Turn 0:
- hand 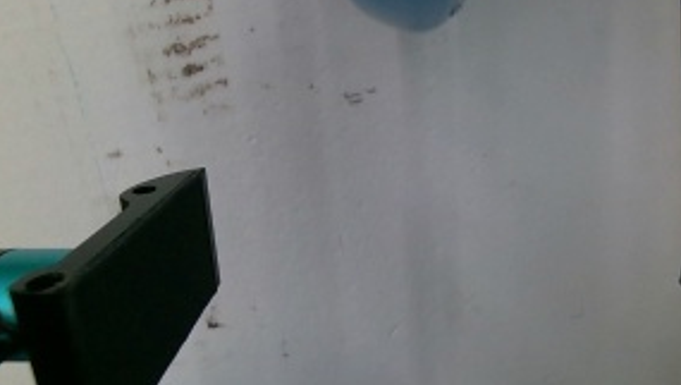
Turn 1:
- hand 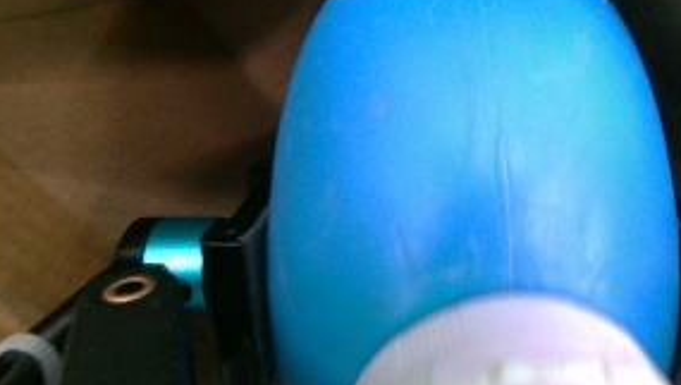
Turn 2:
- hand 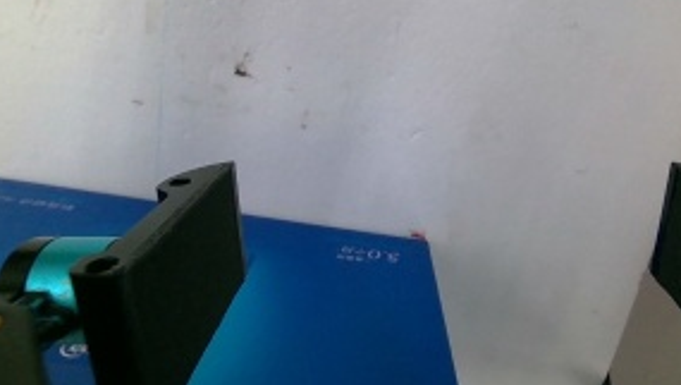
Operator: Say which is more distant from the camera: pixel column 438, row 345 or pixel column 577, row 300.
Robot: Pixel column 577, row 300.
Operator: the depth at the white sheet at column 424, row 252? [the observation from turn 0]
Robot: Approximately 27.2 cm.
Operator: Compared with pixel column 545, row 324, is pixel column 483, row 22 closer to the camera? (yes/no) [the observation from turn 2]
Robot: Yes.
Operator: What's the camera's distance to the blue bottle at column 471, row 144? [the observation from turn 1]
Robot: Approximately 6.8 cm.
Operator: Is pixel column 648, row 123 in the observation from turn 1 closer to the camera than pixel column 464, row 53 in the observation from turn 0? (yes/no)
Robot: Yes.
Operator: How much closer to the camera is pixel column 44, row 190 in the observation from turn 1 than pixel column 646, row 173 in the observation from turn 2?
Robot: 19.9 cm.
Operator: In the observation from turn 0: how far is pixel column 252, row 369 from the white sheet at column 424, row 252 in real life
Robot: Approximately 11.8 cm.
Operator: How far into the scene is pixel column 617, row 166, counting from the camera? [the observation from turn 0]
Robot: Approximately 24.9 cm.
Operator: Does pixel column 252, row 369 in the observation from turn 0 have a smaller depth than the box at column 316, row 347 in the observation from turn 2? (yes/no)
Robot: No.
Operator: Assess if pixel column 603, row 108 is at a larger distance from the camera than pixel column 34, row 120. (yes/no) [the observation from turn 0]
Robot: No.
